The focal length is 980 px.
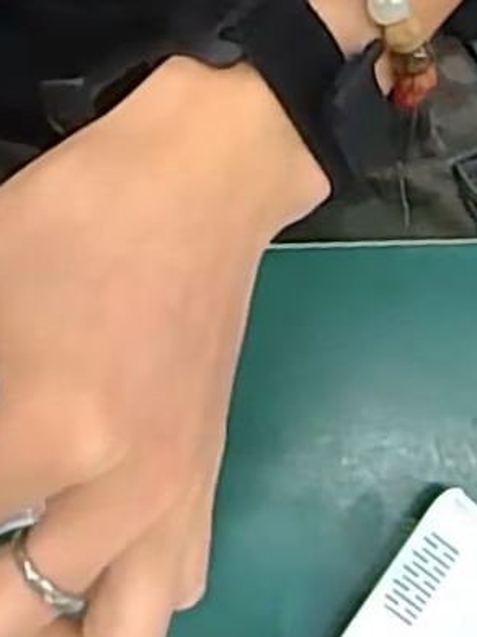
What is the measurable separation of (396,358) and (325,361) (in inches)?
0.87

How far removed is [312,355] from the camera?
31.1cm

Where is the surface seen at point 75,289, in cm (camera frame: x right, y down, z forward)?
(-3.2, -0.6, 19.8)

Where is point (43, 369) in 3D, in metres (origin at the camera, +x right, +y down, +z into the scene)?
(-0.037, 0.009, 0.191)

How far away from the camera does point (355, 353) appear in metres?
0.31

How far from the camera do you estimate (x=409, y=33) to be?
229 millimetres

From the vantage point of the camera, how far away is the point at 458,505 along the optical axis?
0.948 feet

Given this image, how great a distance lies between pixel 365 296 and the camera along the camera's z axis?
315 millimetres

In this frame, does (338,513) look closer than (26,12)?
Yes

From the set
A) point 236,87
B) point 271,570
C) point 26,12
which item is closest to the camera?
point 236,87

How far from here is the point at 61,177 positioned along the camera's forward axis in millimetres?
213

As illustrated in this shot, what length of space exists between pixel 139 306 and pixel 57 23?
0.758 feet

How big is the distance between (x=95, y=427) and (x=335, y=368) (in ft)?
0.45

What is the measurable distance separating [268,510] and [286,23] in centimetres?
15.2

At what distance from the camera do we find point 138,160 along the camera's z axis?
21.0 centimetres

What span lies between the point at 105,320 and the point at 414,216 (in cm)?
28.3

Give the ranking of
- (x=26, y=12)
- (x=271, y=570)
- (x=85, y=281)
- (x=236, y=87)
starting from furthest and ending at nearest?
1. (x=26, y=12)
2. (x=271, y=570)
3. (x=236, y=87)
4. (x=85, y=281)

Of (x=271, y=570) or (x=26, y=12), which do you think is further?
(x=26, y=12)

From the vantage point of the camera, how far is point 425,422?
30.5cm

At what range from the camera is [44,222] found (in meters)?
0.21

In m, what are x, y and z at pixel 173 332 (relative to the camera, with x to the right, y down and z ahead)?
(-0.013, 0.003, 0.206)

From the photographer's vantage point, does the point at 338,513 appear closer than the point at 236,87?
No
